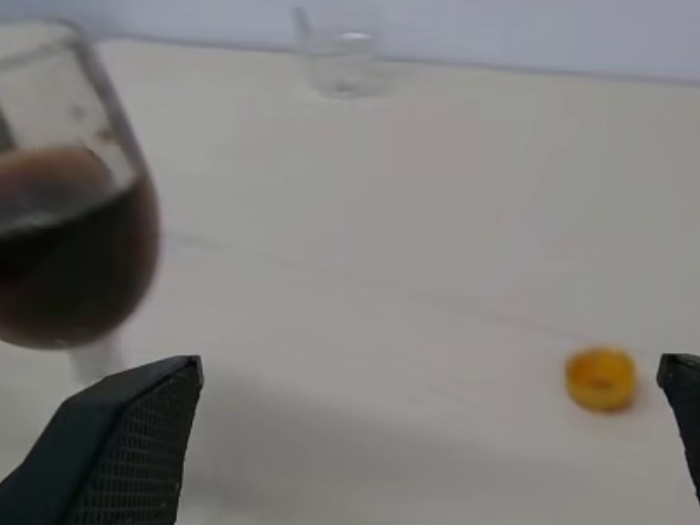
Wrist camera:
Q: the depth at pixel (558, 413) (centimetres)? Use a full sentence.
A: The camera sees pixel (558, 413) at a depth of 29.4 cm.
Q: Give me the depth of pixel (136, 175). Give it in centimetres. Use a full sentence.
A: Pixel (136, 175) has a depth from the camera of 20.2 cm.
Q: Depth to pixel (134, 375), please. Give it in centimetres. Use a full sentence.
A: Along the camera's viewing axis, pixel (134, 375) is 9.0 cm out.
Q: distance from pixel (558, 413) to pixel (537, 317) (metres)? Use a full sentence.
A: Between pixel (558, 413) and pixel (537, 317), the distance is 0.068 m.
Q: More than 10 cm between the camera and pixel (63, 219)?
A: yes
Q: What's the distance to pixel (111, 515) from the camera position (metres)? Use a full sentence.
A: Measured from the camera, pixel (111, 515) is 0.068 m away.
